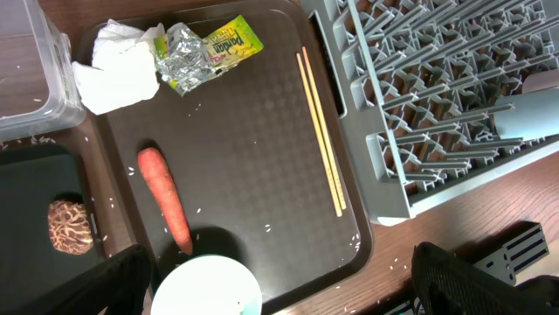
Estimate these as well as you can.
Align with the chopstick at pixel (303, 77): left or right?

right

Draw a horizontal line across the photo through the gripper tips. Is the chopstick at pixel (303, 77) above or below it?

Above.

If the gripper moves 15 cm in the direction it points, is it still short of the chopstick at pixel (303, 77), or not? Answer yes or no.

Yes.

